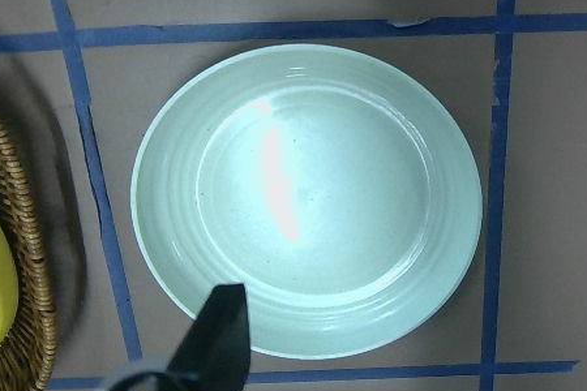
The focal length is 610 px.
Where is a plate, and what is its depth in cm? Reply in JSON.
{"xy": [304, 175], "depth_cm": 35.7}
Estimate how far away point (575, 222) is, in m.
0.378
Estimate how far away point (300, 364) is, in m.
0.413
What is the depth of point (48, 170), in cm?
35.7
